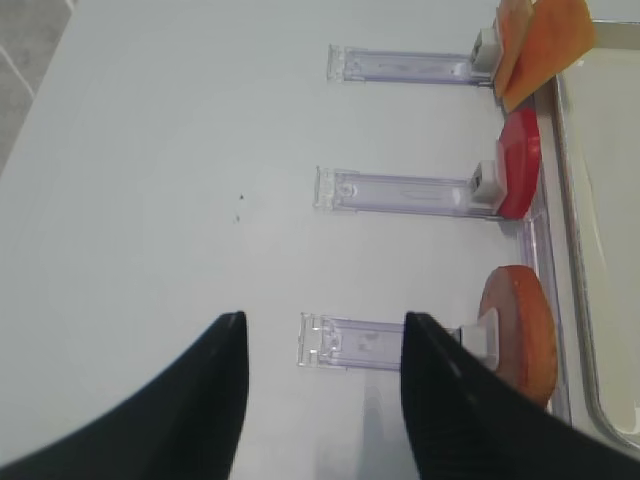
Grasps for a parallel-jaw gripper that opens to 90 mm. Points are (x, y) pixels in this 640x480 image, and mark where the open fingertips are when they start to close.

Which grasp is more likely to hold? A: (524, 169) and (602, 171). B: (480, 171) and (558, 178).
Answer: B

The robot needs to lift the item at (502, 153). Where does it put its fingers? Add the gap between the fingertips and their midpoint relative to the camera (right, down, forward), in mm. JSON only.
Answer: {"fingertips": [[476, 162], [559, 167]], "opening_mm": 58, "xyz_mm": [144, -39, 360]}

